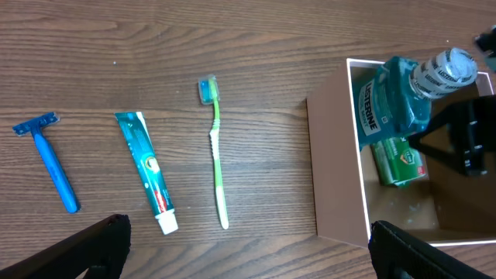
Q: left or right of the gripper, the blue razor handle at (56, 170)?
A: Left
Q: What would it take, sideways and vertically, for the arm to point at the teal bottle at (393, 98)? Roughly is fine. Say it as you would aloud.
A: Right: five inches / up: zero inches
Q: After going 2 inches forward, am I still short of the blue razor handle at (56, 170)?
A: Yes
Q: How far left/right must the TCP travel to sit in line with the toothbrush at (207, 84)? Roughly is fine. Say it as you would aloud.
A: Left: two inches
